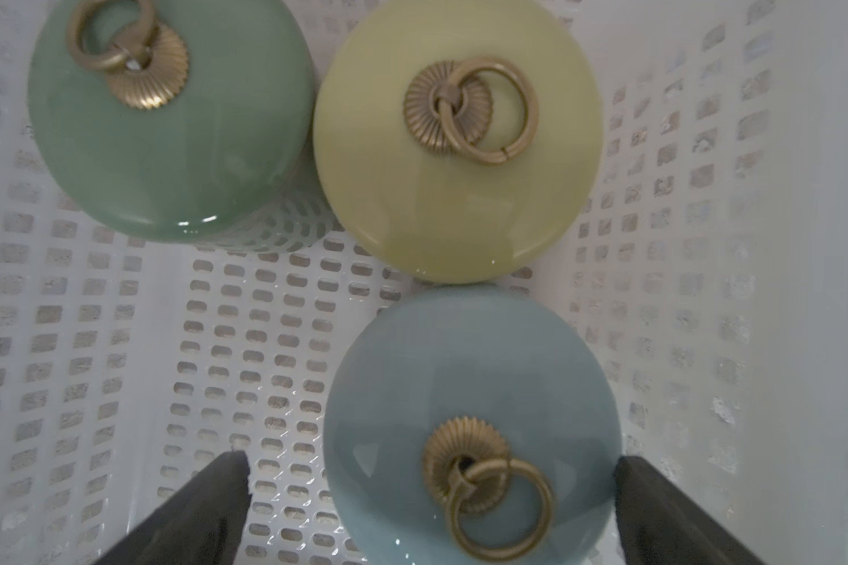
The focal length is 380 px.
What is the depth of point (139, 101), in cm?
10.0
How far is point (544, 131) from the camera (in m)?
0.097
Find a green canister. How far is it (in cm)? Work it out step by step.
Pixel: (171, 90)
Endpoints: (32, 125), (314, 86)
Apparent size = sqrt((314 - 32)^2 + (125 - 86)^2) = 285 px
True size ≈ 7.8 cm
Distance = focal length * true size / apparent size = 380 * 7.8 / 285 = 10.4 cm
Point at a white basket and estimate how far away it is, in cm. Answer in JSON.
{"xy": [103, 356], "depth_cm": 17.4}
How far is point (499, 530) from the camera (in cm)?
9.1
